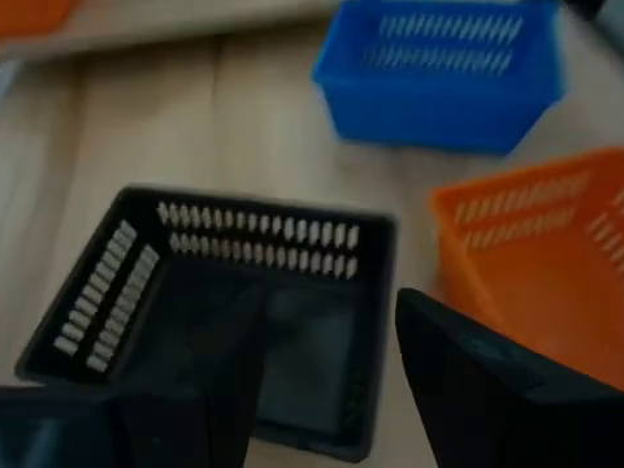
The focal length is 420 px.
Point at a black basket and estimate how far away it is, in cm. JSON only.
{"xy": [183, 248], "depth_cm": 26.4}
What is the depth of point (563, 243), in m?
0.249
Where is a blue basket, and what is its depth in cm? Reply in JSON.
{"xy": [437, 72], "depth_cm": 35.3}
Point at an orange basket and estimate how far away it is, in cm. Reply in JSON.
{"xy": [576, 245], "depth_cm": 24.9}
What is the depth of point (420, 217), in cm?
27.5
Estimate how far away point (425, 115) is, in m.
0.281
